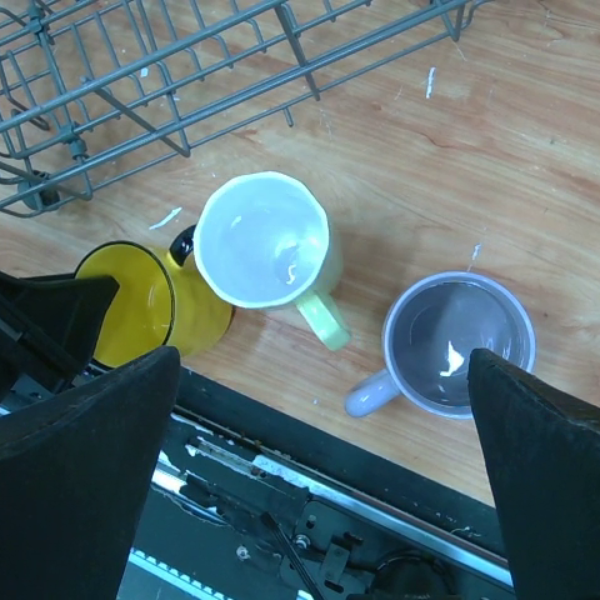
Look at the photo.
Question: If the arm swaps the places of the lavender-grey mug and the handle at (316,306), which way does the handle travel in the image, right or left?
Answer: right

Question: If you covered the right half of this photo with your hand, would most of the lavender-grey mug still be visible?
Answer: no

